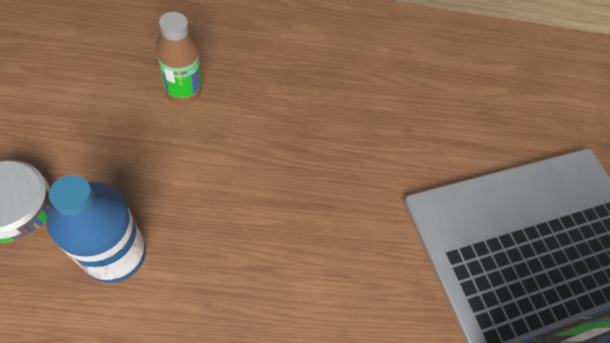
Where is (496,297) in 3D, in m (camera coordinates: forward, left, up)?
(0.529, -0.221, -0.146)

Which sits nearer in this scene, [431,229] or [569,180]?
[431,229]

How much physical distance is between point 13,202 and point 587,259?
663 millimetres

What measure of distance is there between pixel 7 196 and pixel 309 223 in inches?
12.81

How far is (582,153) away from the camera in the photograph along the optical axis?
2.117 feet

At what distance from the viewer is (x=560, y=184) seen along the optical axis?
2.019ft

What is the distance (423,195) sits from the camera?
577 mm

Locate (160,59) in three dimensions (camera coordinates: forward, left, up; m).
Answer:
(0.534, 0.169, 0.131)

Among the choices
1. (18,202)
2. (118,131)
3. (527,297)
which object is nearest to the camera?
(18,202)

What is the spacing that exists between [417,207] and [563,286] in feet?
0.636

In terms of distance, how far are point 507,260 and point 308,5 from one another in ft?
1.535

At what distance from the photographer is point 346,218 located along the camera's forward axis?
0.560m

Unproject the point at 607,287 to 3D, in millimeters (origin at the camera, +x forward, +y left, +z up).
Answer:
(554, -366, -140)

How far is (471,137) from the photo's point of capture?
644mm

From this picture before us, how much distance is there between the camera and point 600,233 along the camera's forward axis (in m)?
0.588

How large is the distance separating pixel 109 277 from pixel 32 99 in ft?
0.868

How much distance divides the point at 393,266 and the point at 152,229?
0.283 metres

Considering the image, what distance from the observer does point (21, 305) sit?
0.464 metres

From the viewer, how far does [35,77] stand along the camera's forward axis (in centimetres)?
58.7

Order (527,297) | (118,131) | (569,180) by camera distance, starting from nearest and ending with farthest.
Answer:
(527,297), (118,131), (569,180)

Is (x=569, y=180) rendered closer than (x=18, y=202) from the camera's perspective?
No

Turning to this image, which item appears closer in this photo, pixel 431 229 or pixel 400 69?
pixel 431 229

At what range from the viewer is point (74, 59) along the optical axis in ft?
1.995
